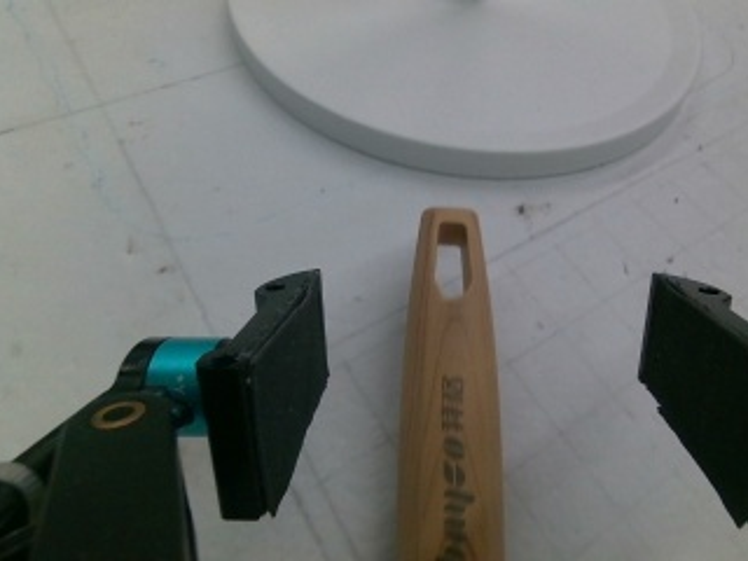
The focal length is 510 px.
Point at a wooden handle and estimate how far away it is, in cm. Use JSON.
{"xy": [449, 482], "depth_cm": 10.7}
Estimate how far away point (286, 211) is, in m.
0.17
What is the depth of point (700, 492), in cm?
13.2
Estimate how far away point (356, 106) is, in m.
0.18
